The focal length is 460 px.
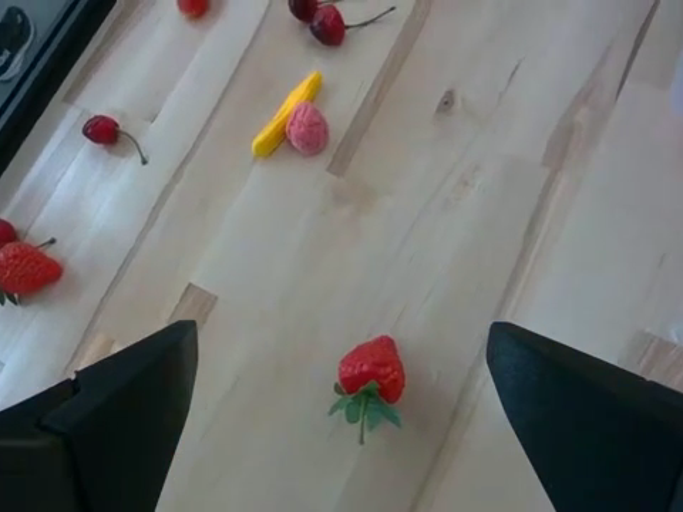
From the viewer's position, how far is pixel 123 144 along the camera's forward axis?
31.0cm

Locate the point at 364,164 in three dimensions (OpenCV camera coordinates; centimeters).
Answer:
(1.3, -5.4, 27.7)

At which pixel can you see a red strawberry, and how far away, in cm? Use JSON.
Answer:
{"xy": [370, 376], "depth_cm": 21.4}

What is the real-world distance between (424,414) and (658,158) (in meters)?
0.178

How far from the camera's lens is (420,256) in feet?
0.837

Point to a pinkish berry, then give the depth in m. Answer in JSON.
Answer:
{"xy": [309, 130], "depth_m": 0.271}

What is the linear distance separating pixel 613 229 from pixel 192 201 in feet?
0.779

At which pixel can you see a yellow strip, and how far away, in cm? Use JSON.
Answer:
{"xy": [286, 111], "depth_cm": 28.4}

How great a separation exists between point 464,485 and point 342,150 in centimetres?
19.2

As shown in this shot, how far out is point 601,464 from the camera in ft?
0.246

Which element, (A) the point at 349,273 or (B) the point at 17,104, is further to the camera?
(B) the point at 17,104

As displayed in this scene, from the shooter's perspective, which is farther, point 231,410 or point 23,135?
point 23,135

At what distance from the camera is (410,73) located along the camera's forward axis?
0.290 metres

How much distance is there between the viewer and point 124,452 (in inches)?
2.71

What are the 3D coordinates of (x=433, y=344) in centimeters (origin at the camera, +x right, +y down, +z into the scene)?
(4.6, 4.6, 24.1)

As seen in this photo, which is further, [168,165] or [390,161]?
[168,165]

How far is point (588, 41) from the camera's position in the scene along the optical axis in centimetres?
27.7

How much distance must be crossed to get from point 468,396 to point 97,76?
0.336 meters

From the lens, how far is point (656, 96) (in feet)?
0.857

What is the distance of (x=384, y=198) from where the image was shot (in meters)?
0.268
